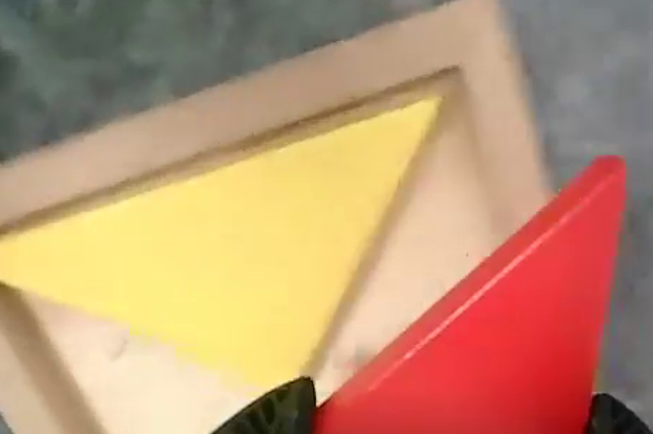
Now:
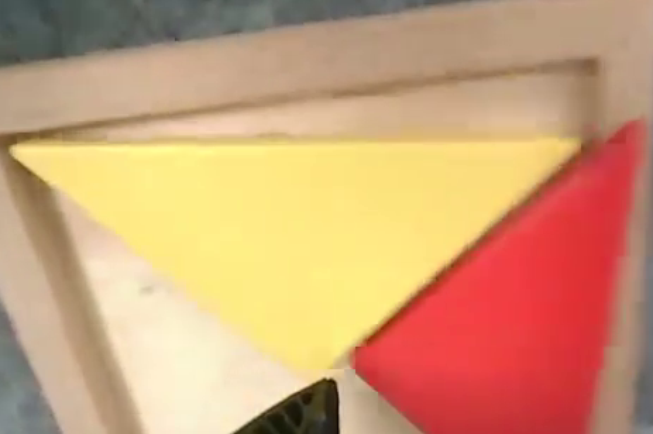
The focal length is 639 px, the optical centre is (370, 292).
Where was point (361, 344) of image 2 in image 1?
moved
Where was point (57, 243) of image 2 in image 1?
[24, 327]
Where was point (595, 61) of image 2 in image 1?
[459, 68]
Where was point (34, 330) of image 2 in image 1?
[17, 410]
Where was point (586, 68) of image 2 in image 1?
[451, 77]
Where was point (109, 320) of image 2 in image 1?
[85, 390]
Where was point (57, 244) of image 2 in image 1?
[24, 328]
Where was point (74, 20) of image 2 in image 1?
[2, 130]
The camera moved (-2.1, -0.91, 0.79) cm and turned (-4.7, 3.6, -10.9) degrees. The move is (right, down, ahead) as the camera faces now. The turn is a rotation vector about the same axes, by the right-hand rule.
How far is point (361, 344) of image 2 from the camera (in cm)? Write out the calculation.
Same point in image 1: it moved, so can't triangulate
Estimated depth ≈ 13.2 cm
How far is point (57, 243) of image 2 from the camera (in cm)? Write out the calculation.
Same point in image 1: (24, 327)
Lens distortion: small
Without the rotation = (24, 327) rotated by (4.7, -3.6, 10.9) degrees = (-26, 203)
Shift in x = -26 − 57 = -83 px
Pixels from centre = -26 − 370 = -396 px
Depth = (focal length × move right − pixels from centre × move ahead) ÷ shift = (639 × (-2.1) − (-396) × 0.79) ÷ (-83) = (-1341.9 − (-312.84)) ÷ (-83) = -1029.06 ÷ (-83) = 12.4 cm
